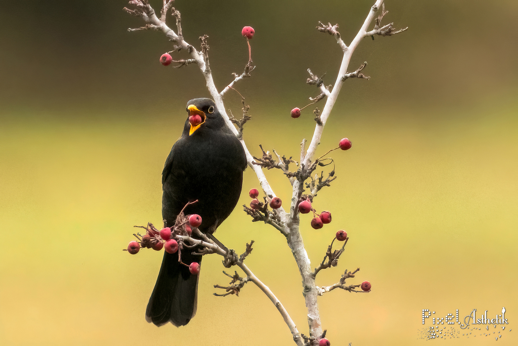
1. I'd like the real length of the black bird at [214, 193], please. Measure in centimeters. Number only.
25.4
2. Which has the lower depth value, the black bird at [214, 193] or the berry cluster at [166, 237]?
berry cluster
3. Quick question, how long is the berry cluster at [166, 237], in centimeters? Number only.
7.2
4. Find the distance between the small side twig at [342, 284] and the camera. Measure in centimeters. Number only.
62.5
5. Can you estimate how wide the black bird at [214, 193] actually is, in centimeters? Number only.
7.9
